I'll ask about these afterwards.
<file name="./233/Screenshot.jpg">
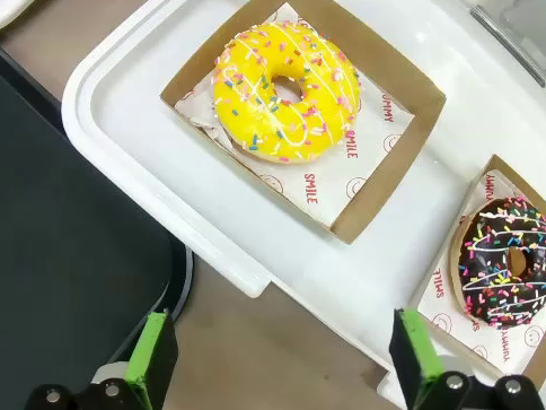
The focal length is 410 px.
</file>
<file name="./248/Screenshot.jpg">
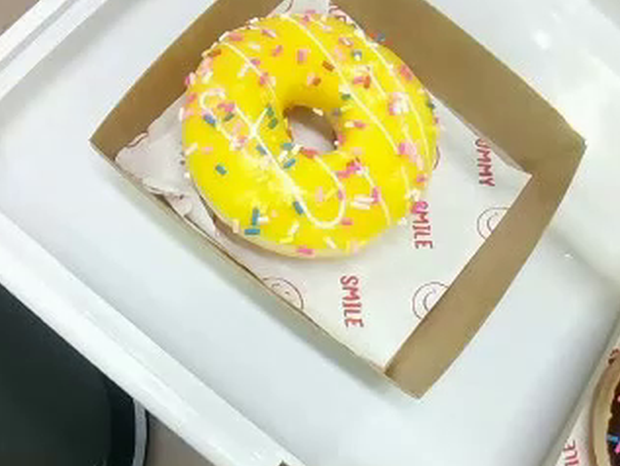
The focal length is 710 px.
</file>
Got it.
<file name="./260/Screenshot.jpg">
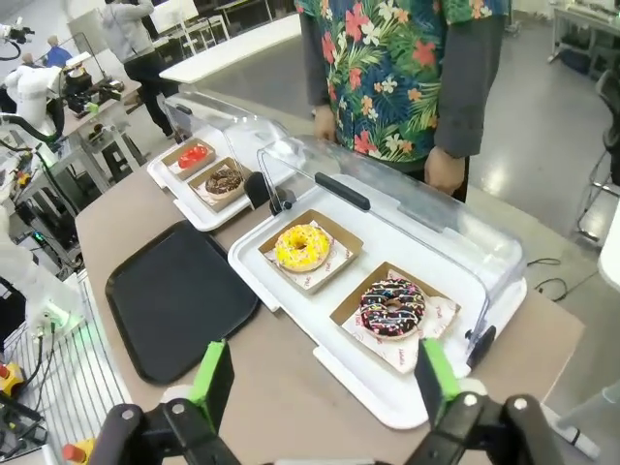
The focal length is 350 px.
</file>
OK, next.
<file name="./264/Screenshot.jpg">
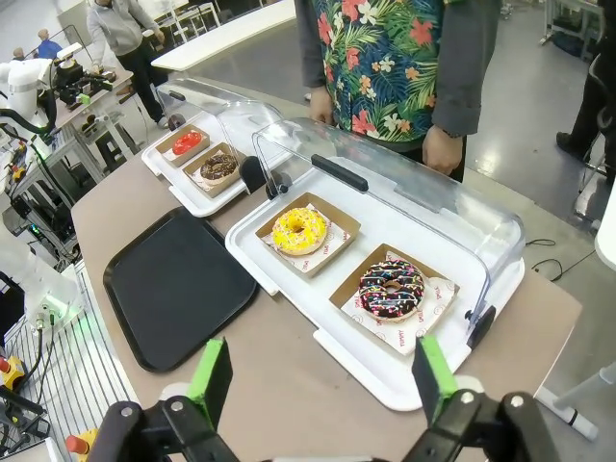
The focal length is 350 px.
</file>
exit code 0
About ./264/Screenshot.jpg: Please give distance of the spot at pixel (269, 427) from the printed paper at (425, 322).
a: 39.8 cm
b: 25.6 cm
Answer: b
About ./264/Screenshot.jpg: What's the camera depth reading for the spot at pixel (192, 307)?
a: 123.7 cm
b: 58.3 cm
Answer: b
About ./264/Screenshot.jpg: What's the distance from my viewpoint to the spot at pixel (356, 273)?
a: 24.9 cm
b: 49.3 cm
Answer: b
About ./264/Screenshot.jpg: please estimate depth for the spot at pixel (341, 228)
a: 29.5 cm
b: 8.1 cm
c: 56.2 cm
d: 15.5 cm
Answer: c
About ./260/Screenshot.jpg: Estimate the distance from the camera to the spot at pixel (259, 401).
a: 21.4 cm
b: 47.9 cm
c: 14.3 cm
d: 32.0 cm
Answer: b
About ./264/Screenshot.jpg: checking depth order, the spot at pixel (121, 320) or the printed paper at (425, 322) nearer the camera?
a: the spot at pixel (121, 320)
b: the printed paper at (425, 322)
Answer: b
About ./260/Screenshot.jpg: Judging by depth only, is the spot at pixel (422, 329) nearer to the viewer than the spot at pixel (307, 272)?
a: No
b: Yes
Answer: b
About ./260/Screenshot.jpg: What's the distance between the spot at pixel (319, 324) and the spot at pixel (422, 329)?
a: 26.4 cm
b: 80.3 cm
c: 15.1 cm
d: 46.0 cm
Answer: c
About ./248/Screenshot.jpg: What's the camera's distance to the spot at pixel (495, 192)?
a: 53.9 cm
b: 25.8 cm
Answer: b
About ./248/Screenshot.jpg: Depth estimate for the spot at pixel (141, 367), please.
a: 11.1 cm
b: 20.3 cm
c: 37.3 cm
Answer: b
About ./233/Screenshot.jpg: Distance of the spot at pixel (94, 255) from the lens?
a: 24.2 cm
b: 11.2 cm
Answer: a
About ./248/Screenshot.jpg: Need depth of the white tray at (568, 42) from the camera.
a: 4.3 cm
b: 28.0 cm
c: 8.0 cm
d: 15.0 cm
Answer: b
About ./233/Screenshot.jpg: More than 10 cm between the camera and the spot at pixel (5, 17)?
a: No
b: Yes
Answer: b
